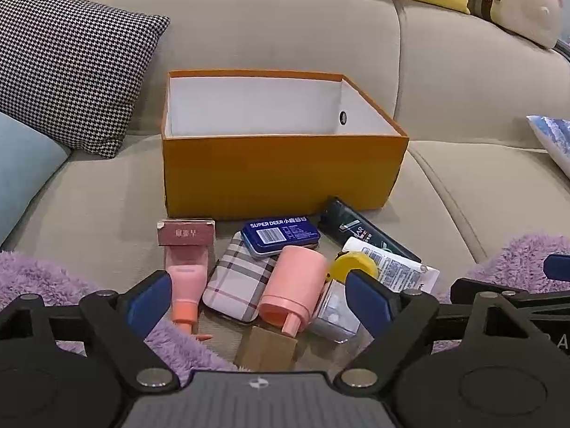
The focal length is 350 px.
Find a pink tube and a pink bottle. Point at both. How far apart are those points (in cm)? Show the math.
Pink tube: pixel (185, 283), depth ≈ 28.9 cm
Pink bottle: pixel (294, 287), depth ≈ 28.3 cm
Difference in the image plane ≈ 9.4 cm
Depth difference = 28.9 − 28.3 = 0.6 cm
Total distance = √(difference in the image plane² + depth difference²) = √(9.4² + 0.6²) = 9.4 cm
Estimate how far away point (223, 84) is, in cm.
48.2
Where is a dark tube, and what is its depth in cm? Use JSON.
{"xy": [364, 234], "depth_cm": 35.5}
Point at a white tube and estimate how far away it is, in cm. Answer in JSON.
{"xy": [392, 269], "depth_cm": 32.0}
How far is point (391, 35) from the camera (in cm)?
58.7
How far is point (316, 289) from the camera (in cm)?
28.9
